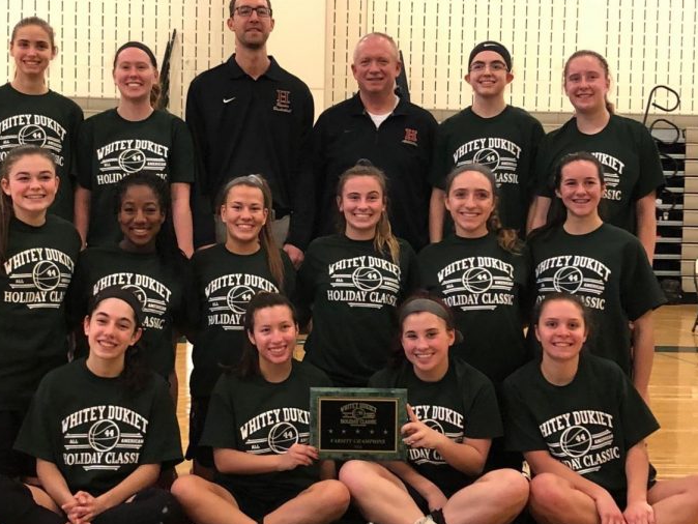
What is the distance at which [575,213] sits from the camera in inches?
147

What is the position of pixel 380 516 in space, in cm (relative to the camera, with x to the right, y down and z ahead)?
(10, 80, 331)

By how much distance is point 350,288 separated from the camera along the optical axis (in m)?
3.77

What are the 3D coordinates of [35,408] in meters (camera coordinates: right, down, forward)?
(-0.99, 0.46, 3.36)

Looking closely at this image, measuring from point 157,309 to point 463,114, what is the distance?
1470mm

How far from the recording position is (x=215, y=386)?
351 centimetres

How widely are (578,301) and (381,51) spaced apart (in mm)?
1373

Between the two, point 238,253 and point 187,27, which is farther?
point 187,27

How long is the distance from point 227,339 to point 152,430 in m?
0.50

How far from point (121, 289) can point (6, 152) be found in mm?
923

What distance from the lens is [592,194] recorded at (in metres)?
3.67

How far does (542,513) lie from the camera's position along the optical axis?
10.8 feet

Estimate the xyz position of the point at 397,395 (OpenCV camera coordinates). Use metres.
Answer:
(0.15, 0.41, 3.22)

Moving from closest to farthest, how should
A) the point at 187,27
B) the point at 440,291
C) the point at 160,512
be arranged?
the point at 160,512 < the point at 440,291 < the point at 187,27

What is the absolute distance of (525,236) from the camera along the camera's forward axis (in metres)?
4.13

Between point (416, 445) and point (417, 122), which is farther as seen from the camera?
point (417, 122)

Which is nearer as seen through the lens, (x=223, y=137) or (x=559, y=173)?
(x=559, y=173)

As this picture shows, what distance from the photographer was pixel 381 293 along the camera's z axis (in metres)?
3.77

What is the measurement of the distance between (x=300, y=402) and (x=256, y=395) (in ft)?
0.49

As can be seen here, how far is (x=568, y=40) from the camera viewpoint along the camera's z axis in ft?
45.0

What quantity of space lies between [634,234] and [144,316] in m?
1.90

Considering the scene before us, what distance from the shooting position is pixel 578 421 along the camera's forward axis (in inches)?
136

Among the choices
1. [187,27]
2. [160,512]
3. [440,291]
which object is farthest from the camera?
[187,27]
